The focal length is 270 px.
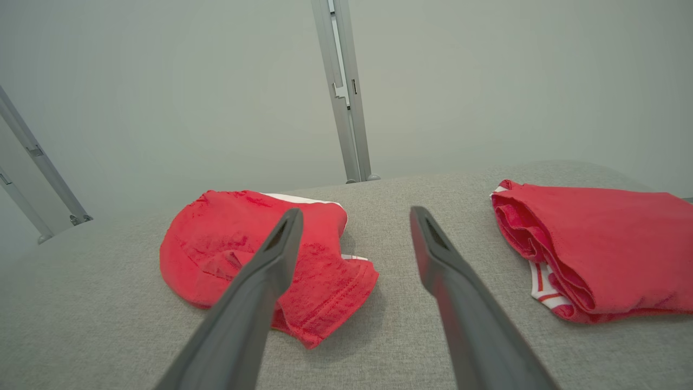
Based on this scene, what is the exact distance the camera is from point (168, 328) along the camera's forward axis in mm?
248

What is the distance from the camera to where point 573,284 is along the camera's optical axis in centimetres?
18.8

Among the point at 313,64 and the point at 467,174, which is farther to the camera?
the point at 313,64

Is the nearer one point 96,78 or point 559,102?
point 559,102

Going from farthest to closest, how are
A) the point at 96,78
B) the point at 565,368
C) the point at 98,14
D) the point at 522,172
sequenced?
the point at 96,78, the point at 98,14, the point at 522,172, the point at 565,368

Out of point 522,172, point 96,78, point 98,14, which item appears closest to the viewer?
point 522,172

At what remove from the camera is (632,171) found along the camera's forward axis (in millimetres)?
697

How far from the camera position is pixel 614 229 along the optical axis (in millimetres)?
218

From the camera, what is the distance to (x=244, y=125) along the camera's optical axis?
73.7cm

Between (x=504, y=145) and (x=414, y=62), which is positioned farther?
(x=504, y=145)

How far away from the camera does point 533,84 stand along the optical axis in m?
0.628

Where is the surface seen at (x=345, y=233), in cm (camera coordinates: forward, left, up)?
(32.7, 0.0, -5.0)

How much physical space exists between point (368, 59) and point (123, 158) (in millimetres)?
806

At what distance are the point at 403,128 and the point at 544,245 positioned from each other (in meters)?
0.540

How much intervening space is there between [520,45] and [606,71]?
22.0 centimetres

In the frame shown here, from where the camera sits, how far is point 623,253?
19.6 centimetres

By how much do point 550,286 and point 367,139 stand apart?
0.576 metres

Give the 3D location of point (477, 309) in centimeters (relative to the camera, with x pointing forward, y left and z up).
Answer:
(6.5, -3.3, -2.9)

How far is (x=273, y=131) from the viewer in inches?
29.01

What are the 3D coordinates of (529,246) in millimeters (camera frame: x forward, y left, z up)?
(241, -167, -49)

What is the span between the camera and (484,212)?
12.65 inches

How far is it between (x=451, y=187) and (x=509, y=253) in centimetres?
14.9

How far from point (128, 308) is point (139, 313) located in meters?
0.024
